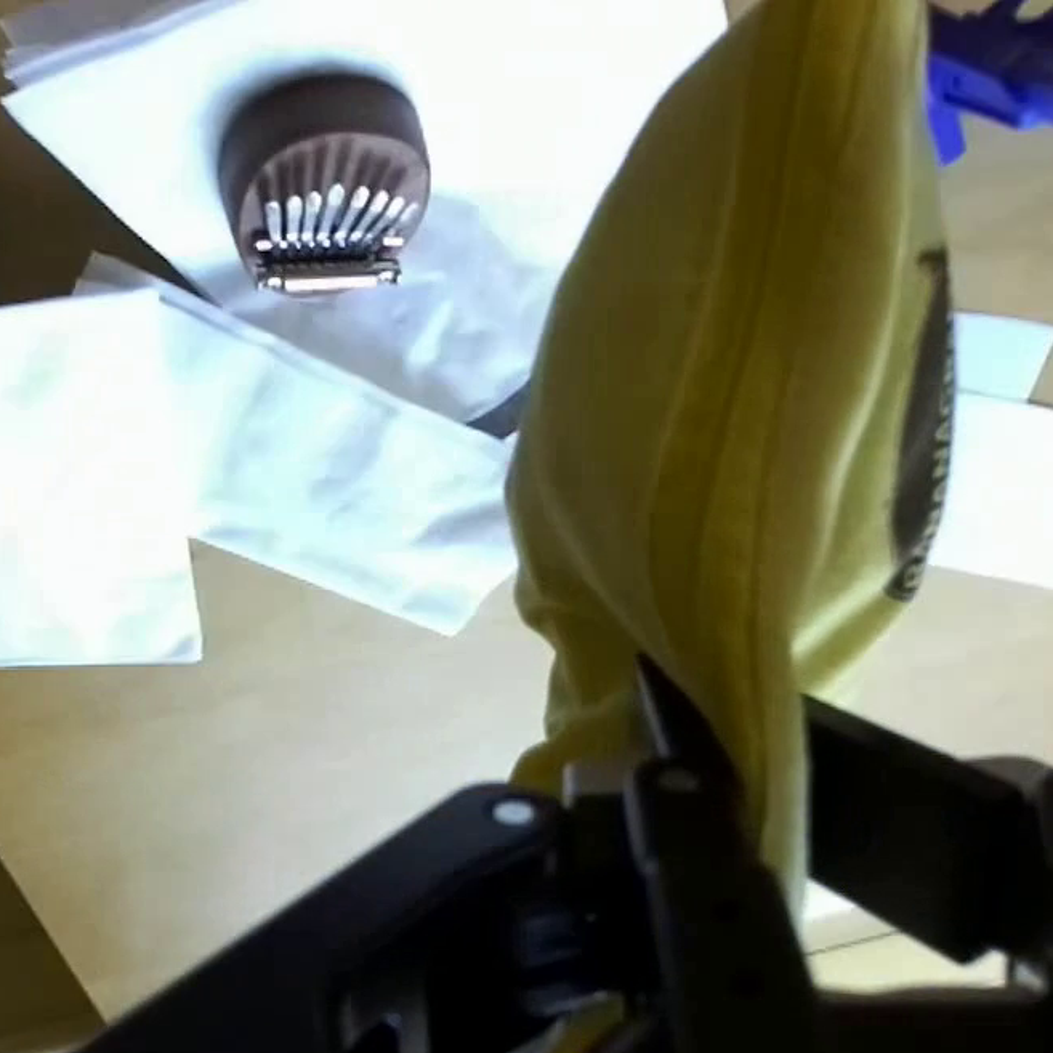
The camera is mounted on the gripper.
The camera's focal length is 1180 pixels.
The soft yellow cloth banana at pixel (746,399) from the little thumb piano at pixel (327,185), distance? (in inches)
~7.2 in
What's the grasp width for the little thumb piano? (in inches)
~2.0 in
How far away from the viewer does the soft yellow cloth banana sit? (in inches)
~5.3 in
